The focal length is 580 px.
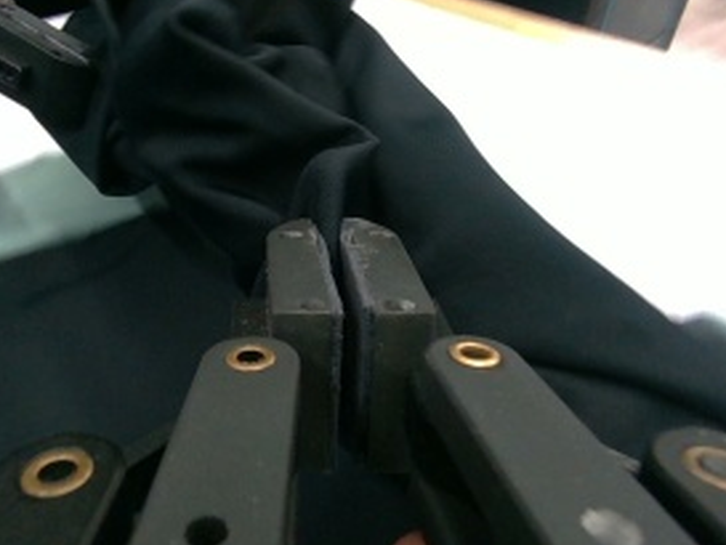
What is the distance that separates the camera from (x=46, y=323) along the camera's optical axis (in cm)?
20.6

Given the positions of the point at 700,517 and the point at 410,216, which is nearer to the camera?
the point at 700,517

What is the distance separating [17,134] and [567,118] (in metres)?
0.315

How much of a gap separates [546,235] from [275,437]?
0.124m

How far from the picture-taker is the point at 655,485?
6.2 centimetres

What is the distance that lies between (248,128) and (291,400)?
0.123m

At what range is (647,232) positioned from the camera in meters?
0.266

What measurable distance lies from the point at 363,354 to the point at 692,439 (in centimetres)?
4.0

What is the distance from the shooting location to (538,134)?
32.9cm

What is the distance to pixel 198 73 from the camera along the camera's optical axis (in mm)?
164

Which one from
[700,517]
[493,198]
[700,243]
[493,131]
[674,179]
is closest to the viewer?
[700,517]

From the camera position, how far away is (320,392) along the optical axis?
8.5 centimetres

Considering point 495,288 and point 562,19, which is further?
point 562,19

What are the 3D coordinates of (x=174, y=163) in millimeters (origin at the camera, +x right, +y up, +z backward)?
(-59, 34, -174)

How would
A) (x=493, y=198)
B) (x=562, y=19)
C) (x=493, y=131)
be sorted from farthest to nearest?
(x=562, y=19), (x=493, y=131), (x=493, y=198)

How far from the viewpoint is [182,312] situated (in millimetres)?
215

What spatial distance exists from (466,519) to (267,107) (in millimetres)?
133

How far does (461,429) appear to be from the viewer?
65 millimetres

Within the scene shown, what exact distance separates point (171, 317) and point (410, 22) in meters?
0.338

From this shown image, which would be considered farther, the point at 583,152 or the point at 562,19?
the point at 562,19

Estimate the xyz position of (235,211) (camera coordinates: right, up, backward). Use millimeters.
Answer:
(-38, 18, -171)

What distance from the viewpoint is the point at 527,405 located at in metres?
0.067

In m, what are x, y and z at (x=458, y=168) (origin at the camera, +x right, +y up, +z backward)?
(0.028, 0.031, -0.177)
